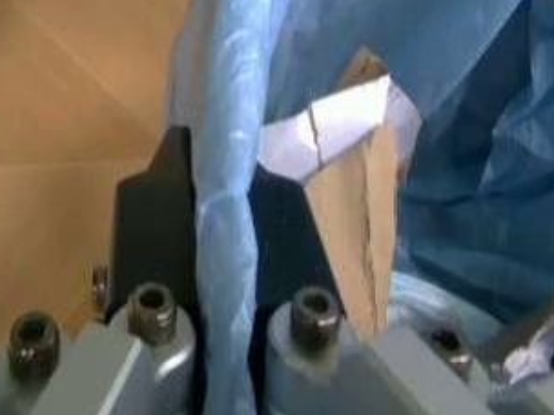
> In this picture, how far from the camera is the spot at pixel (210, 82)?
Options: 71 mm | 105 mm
105 mm
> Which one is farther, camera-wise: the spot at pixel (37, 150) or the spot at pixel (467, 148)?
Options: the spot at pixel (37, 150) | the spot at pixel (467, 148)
the spot at pixel (37, 150)
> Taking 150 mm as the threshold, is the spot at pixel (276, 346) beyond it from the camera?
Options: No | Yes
No
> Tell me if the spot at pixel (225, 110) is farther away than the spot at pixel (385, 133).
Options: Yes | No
No
